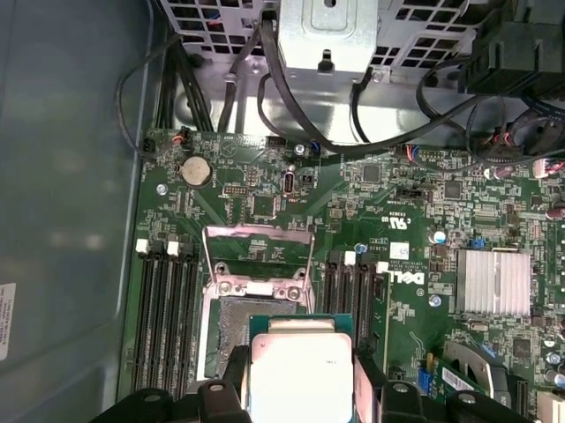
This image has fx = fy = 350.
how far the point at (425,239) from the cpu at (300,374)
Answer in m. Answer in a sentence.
The direct distance between the point at (425,239) and the cpu at (300,374) works out to 0.145 metres.
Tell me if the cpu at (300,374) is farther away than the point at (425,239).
no
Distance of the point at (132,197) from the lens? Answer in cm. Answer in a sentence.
From where the picture was taken, the point at (132,197) is about 24.2 centimetres away.
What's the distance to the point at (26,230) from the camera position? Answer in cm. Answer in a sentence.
The depth of the point at (26,230) is 14.1 centimetres.
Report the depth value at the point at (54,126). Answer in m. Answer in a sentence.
The estimated depth of the point at (54,126) from the camera is 0.153 metres.
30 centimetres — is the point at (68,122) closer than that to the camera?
yes
